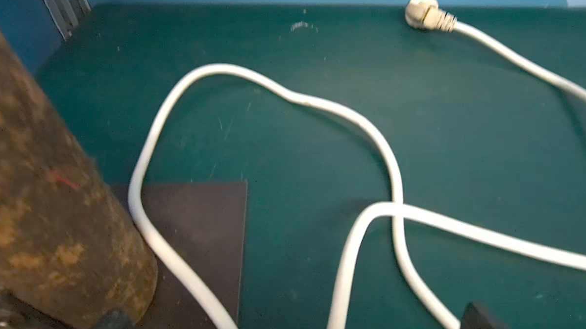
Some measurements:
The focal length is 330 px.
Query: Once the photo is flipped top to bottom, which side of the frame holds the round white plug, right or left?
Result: Right
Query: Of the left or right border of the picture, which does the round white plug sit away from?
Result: Left
